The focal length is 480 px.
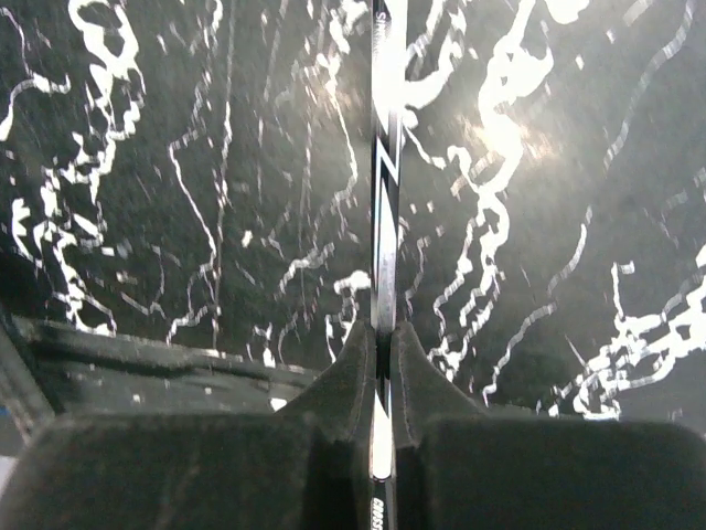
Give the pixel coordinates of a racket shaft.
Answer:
[387,199]

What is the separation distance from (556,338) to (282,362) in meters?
0.167

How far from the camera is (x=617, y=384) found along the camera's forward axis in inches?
11.35

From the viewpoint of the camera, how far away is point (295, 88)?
0.207 metres

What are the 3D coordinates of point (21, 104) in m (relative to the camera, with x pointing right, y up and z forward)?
(-0.147, 0.072, 0.224)

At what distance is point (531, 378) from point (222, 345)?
19.3cm

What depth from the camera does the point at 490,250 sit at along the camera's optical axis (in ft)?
0.795

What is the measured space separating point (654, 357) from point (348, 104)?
23.2 centimetres

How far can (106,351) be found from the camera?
12.62 inches

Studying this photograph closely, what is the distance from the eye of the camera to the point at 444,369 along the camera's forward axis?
11.53 inches

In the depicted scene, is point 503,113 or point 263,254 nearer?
point 503,113

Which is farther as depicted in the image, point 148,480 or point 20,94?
point 20,94

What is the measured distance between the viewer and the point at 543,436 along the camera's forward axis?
32 mm

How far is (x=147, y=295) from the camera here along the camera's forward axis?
28.1 centimetres

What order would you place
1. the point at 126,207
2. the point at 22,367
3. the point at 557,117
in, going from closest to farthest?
the point at 557,117 → the point at 126,207 → the point at 22,367

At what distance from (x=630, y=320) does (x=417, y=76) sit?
0.182 metres

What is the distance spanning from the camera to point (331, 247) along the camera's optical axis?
0.822 ft

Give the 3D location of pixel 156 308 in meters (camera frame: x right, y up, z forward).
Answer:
(-0.114, -0.025, 0.286)
